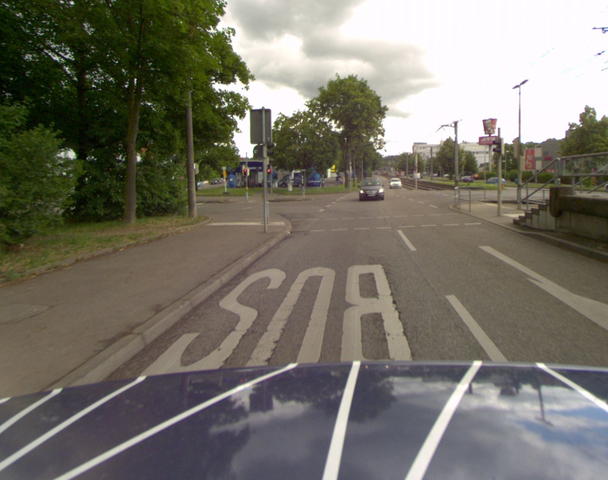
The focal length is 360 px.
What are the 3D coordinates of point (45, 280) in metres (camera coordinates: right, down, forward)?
(-4.04, 0.57, 6.62)

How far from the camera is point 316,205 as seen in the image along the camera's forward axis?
23838 millimetres

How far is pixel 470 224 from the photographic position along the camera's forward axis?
11.3 meters

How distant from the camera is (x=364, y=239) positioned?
32.7 ft

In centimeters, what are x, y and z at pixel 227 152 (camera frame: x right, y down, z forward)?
(-910, -1089, 4512)

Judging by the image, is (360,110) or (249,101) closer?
(249,101)

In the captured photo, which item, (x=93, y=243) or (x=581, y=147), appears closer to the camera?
(x=93, y=243)

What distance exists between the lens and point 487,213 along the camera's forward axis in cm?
1340

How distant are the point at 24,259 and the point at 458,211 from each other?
13.9m

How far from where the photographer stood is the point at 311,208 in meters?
20.9

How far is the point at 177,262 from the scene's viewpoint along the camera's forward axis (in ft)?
25.5

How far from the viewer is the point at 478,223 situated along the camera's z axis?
1110 cm

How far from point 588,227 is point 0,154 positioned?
12.1 meters

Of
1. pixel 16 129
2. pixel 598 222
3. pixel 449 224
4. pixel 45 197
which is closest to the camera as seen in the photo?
pixel 598 222

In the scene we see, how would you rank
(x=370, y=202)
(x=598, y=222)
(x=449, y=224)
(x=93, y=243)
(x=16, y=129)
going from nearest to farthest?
(x=598, y=222), (x=16, y=129), (x=93, y=243), (x=449, y=224), (x=370, y=202)

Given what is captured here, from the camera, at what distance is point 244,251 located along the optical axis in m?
8.61

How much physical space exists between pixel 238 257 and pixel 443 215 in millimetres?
9105

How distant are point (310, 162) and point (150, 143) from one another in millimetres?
29065

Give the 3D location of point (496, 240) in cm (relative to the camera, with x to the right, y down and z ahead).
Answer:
(490, 4, 851)

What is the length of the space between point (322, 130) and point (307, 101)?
8736mm

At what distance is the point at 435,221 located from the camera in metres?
12.4

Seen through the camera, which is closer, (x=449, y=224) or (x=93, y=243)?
(x=93, y=243)

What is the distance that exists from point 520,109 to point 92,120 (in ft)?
53.9
